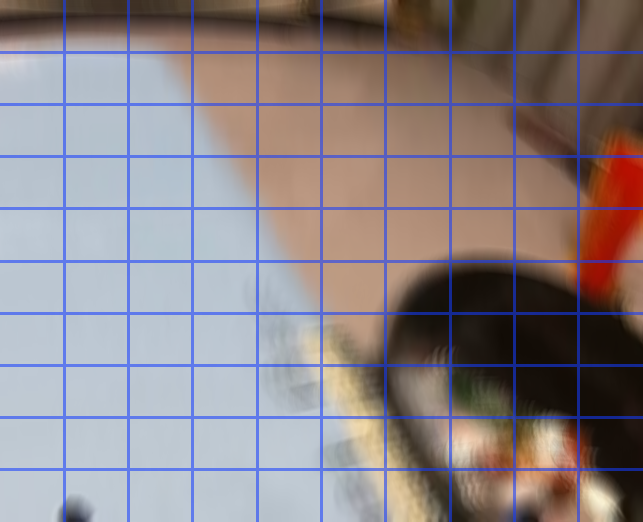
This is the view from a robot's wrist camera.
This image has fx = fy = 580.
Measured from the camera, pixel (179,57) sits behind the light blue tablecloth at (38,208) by 128.2 centimetres.
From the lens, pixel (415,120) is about 163.5 centimetres away.
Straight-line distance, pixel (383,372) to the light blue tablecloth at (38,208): 19.1 centimetres.
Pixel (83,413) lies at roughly 19.4 centimetres from the camera.
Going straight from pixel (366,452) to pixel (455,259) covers 95.3 centimetres.
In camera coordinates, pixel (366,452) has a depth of 21.6 centimetres.
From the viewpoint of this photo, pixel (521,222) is 135.5 centimetres away.
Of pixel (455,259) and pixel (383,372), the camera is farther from pixel (455,259).
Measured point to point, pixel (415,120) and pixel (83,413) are 155.7 centimetres apart.
